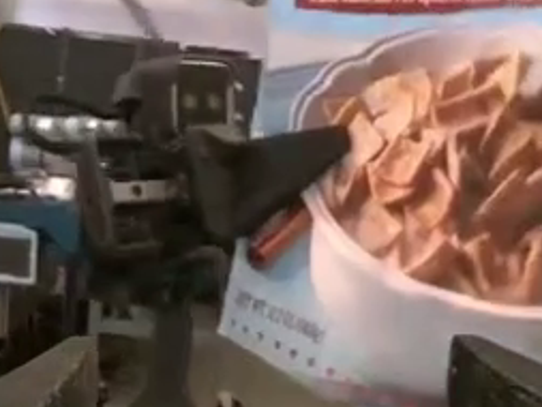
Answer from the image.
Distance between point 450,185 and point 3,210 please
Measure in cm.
267.0 cm
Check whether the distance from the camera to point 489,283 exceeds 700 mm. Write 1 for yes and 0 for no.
0
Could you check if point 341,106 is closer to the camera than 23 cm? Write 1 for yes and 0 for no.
0
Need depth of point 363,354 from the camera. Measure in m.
0.307 m
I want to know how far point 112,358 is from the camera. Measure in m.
2.953 m
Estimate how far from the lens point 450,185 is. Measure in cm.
28.7 cm
